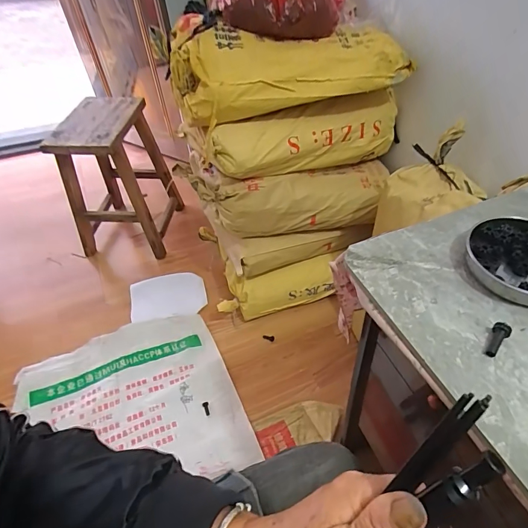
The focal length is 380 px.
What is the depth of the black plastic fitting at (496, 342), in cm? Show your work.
Opposite edges: (506, 323), (484, 354)
Physical size ~ 3.9 cm
Apparent size = sqrt((506 - 484)**2 + (354 - 323)**2) = 38 px
Depth = focal length * physical size / apparent size = 380 * 3.9 / 38 = 39.0 cm
